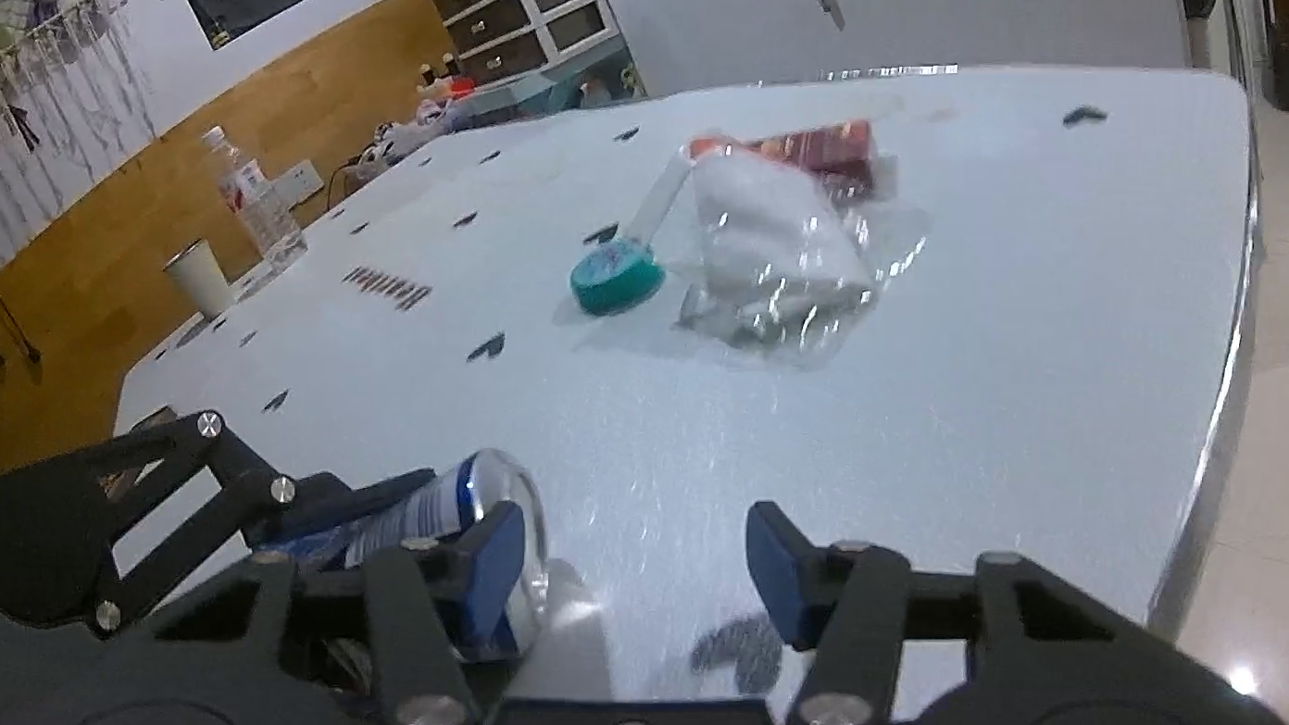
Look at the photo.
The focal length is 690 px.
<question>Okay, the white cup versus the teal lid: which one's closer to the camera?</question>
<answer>the teal lid</answer>
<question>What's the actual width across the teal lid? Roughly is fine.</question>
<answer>around 2 in</answer>
